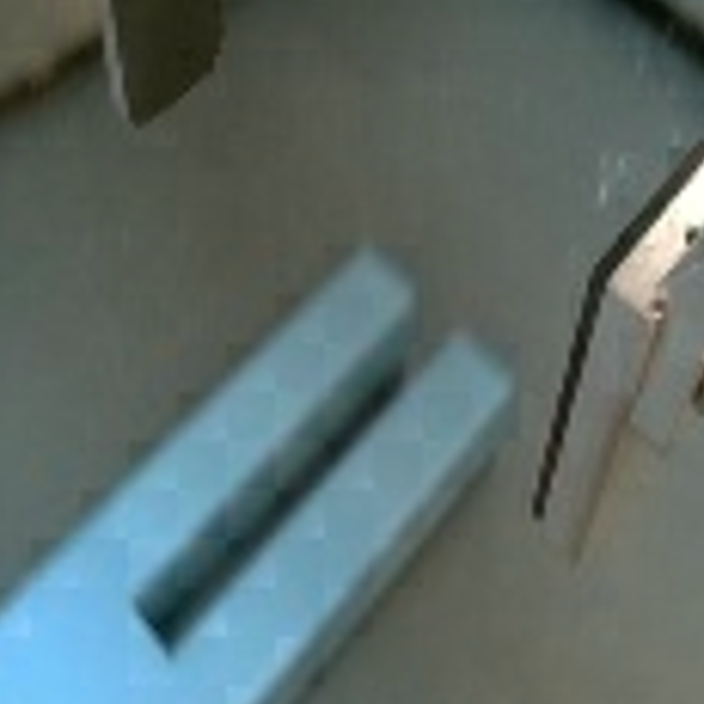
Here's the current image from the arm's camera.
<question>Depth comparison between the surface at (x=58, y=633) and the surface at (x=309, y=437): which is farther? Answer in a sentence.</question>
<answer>Between the surface at (x=309, y=437) and the surface at (x=58, y=633), the one that lies farther from the camera is the surface at (x=309, y=437).</answer>
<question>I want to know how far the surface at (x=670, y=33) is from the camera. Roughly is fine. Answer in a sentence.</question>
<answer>The z-distance from the camera to the surface at (x=670, y=33) is 27cm.</answer>
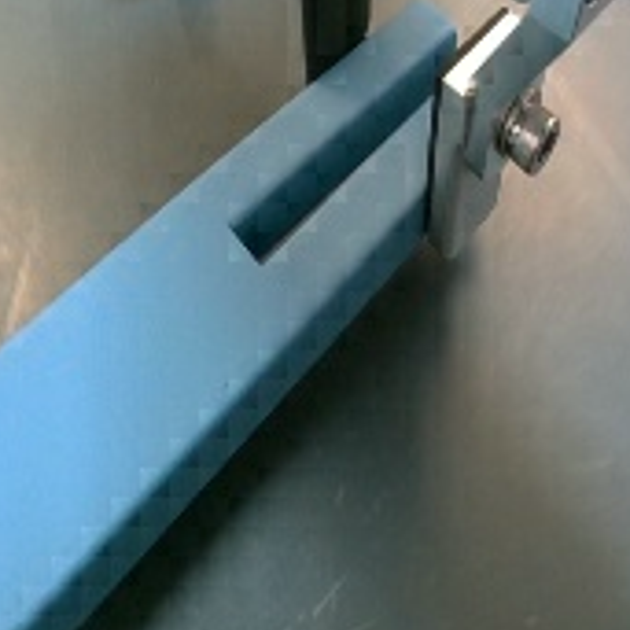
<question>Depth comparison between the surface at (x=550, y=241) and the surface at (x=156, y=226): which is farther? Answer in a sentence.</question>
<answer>Between the surface at (x=156, y=226) and the surface at (x=550, y=241), the one that lies farther from the camera is the surface at (x=550, y=241).</answer>
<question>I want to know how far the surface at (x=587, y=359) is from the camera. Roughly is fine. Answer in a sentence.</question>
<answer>The z-distance from the camera to the surface at (x=587, y=359) is 14cm.</answer>
